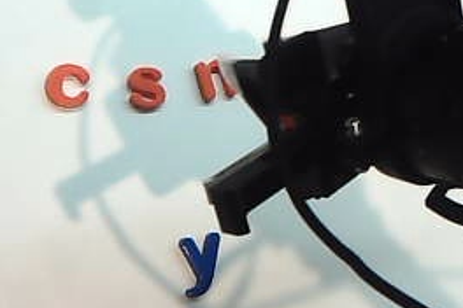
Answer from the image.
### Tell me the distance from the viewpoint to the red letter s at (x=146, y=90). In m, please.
0.452

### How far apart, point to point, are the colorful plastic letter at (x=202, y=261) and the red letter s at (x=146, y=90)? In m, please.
0.101

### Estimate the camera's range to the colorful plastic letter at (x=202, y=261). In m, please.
0.441

